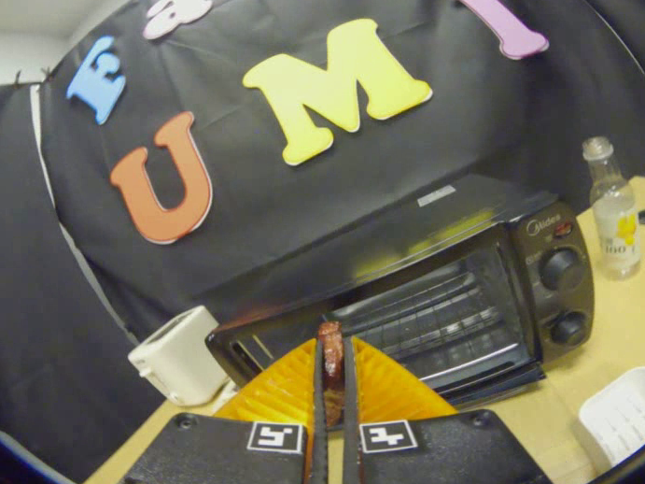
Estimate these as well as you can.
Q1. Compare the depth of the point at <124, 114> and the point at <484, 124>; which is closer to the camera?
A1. The point at <484, 124>.

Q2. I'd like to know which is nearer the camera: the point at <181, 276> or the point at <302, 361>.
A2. The point at <302, 361>.

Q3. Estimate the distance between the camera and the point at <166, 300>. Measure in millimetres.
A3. 720 millimetres.

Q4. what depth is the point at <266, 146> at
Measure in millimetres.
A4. 620 millimetres.

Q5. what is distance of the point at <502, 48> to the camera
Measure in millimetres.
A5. 468 millimetres.

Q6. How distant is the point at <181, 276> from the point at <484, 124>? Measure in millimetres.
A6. 819 millimetres.

